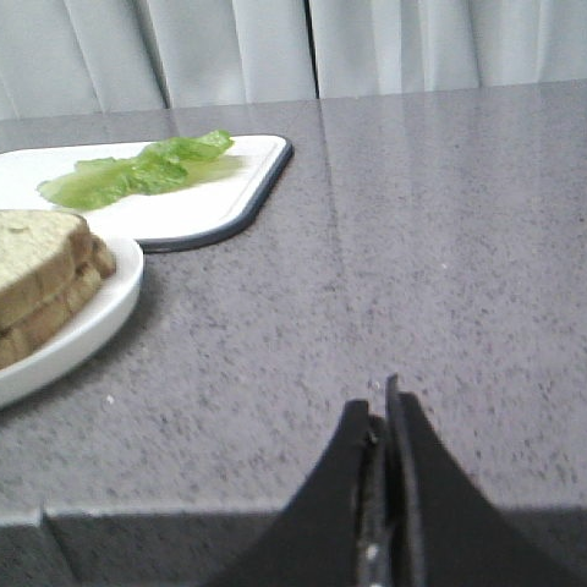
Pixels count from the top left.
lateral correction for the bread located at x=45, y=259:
left
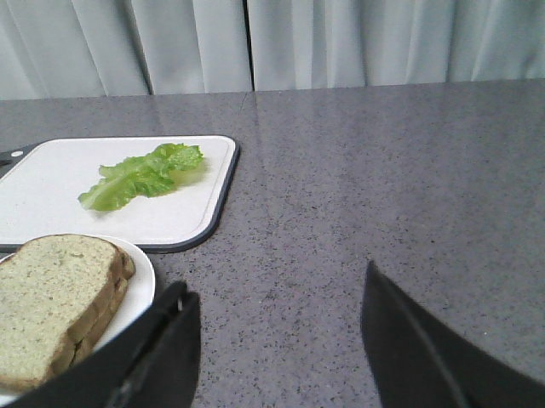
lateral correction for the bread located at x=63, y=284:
left
